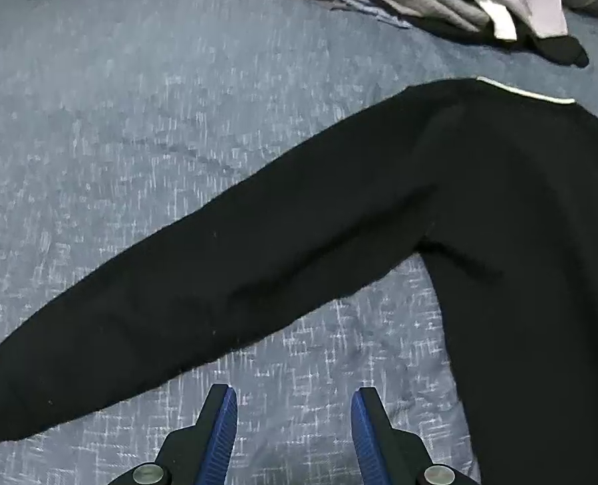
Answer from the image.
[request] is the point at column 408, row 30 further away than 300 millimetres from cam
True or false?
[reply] True.
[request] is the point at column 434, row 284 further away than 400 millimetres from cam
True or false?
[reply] False.
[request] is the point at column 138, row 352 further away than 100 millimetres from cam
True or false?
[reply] True.
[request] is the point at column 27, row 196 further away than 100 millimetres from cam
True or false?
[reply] True.
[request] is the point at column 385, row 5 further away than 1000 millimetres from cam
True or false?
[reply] False.
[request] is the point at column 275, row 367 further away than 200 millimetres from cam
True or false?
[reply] True.
